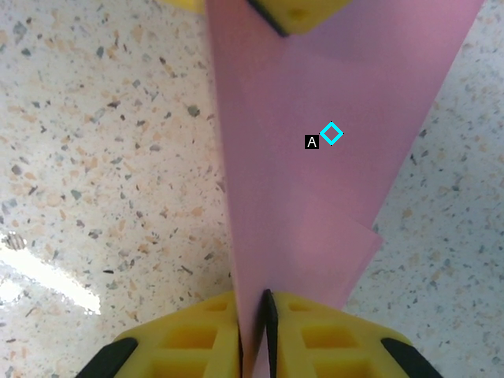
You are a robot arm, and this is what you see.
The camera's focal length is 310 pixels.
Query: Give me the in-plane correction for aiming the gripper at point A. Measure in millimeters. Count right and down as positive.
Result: +24, -44
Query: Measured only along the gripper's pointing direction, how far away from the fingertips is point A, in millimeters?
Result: 32
